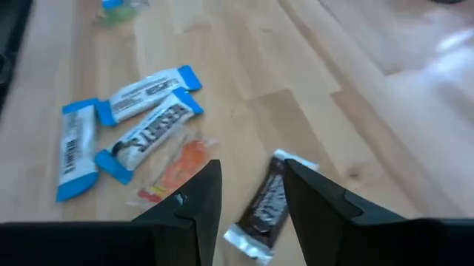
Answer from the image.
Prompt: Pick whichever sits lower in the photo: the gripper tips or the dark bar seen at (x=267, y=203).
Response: the dark bar seen at (x=267, y=203)

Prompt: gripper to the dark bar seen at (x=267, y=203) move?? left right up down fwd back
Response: 1.1 centimeters right, 4.8 centimeters down, 4.0 centimeters forward

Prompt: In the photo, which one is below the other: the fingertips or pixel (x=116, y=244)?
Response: pixel (x=116, y=244)

